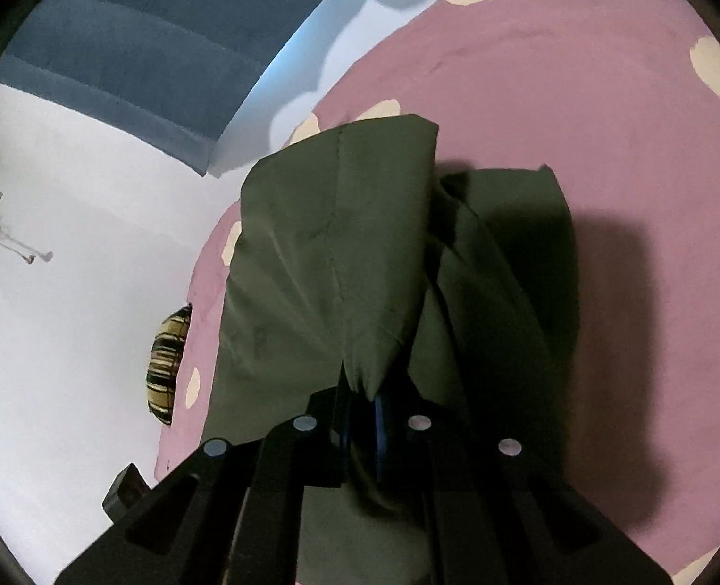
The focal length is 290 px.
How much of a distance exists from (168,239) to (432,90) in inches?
53.98

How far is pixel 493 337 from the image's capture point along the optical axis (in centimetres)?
10.0

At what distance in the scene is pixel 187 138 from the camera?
1.854 ft

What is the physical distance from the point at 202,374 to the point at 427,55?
605 millimetres

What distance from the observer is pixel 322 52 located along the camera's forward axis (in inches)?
17.92

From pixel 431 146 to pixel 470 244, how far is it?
0.05 meters

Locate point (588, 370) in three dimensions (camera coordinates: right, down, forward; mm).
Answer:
(83, 28, 78)

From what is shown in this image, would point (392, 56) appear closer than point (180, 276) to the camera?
Yes

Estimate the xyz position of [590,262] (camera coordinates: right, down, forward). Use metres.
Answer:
(0.090, -0.012, 0.087)

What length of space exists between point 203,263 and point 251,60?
2.054ft

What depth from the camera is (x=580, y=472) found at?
6.7 centimetres

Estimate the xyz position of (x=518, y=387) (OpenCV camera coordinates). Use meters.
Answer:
(0.057, 0.034, 0.089)

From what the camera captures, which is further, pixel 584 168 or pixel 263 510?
pixel 584 168

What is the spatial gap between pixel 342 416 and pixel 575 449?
0.09 meters

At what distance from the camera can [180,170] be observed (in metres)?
0.78

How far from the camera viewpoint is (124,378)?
2.872 ft

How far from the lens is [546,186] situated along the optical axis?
0.352 ft

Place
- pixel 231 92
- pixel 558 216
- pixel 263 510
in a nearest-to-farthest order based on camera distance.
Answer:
pixel 263 510 < pixel 558 216 < pixel 231 92

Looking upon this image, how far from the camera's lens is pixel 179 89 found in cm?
42.8

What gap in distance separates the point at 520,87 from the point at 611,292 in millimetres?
136

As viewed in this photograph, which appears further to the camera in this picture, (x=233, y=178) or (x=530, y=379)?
(x=233, y=178)

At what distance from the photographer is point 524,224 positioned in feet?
0.37

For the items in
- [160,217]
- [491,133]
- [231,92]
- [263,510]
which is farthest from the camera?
[160,217]
